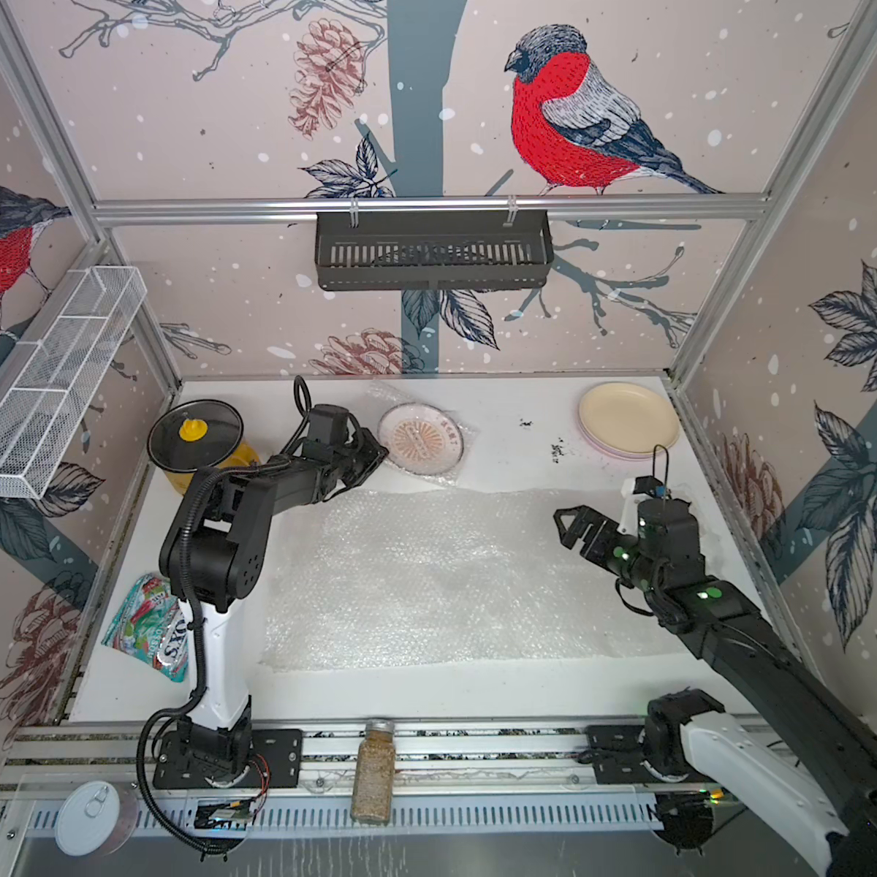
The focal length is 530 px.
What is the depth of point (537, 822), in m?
0.704
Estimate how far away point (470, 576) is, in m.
0.906
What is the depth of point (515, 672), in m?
0.822
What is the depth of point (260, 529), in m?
0.564
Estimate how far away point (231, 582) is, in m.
0.542
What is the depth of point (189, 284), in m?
1.092
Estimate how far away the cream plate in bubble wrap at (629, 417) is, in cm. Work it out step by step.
Physical size ≈ 20.6 cm
Opposite edges: (581, 417), (677, 417)
Size in the image = 677 − 581 = 96 px
Depth = focal length × physical size ÷ size in the image = 530 × 20.6 ÷ 96 = 113.7 cm
